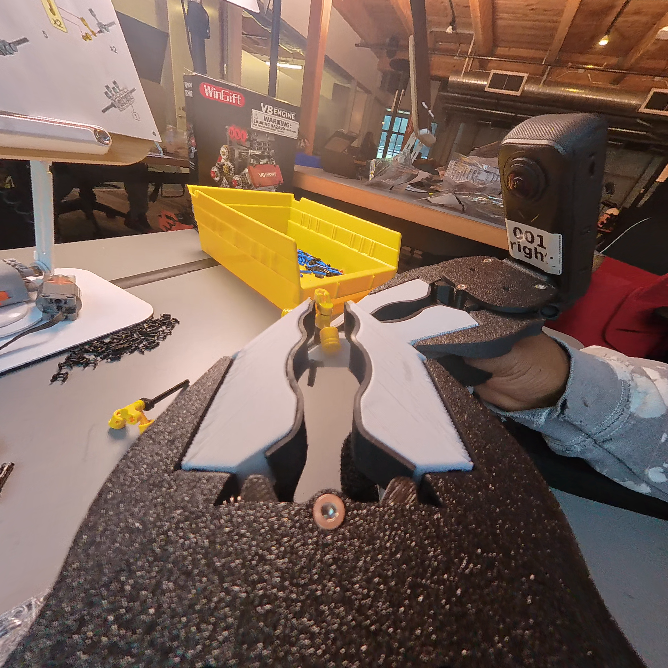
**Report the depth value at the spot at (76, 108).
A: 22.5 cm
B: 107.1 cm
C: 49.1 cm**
A: 22.5 cm

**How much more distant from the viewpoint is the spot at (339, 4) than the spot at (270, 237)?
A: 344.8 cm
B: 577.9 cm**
A: 344.8 cm

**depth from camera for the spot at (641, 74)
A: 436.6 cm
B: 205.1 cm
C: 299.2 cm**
A: 436.6 cm

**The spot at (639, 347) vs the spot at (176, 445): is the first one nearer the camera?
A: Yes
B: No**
B: No

